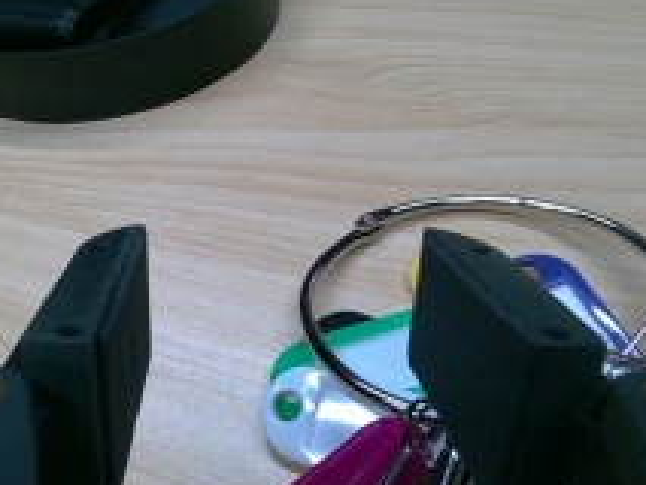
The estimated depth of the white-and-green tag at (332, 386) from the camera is 5.8 inches.
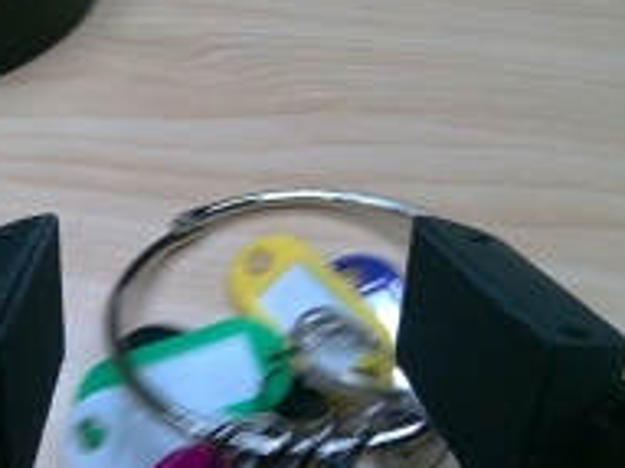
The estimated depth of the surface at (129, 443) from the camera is 5.4 inches.
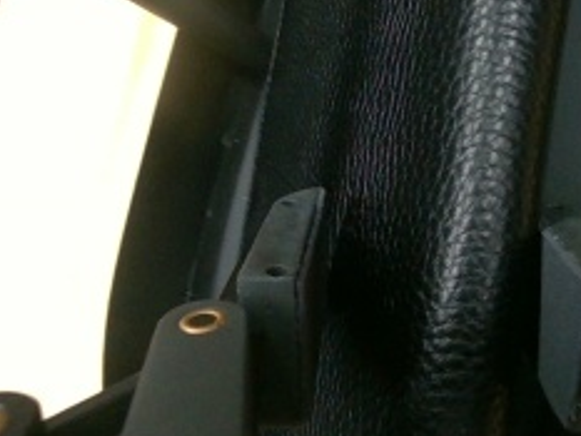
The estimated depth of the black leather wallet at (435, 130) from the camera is 3.6 inches.
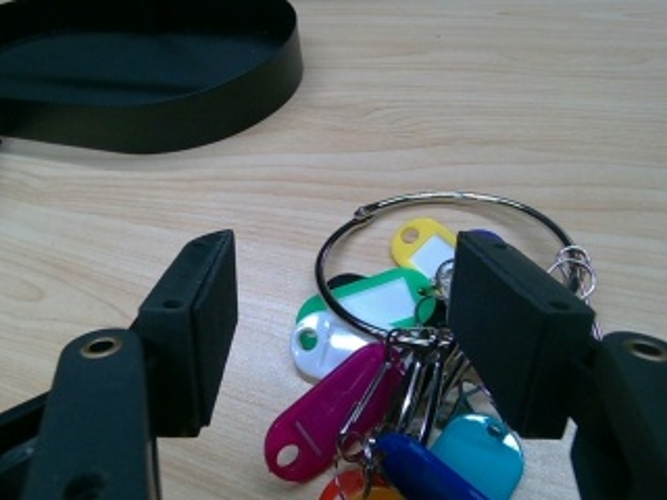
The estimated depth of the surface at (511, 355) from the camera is 3.1 inches.
